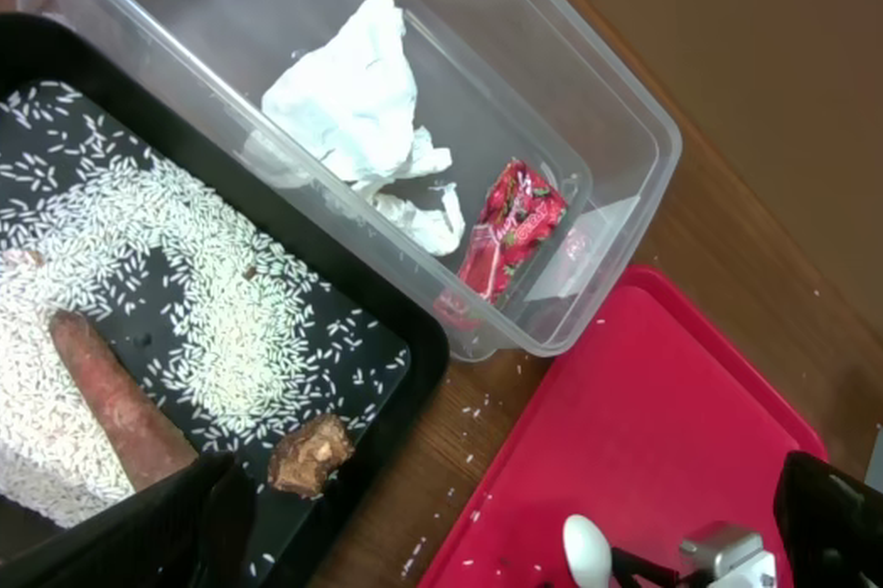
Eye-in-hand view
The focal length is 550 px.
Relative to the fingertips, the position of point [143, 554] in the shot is lower.
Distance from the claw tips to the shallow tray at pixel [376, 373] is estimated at 9.8 inches.
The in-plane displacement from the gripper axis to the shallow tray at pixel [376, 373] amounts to 3.3 inches to the left and 4.7 inches down.
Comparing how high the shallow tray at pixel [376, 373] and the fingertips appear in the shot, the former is higher.
